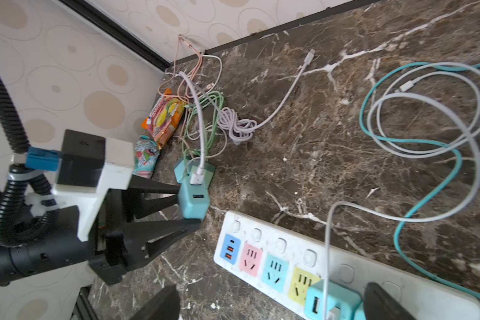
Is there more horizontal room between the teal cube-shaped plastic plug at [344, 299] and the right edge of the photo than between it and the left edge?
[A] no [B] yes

[A] no

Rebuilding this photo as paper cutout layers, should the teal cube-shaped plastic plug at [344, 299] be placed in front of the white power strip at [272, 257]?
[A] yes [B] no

[A] yes

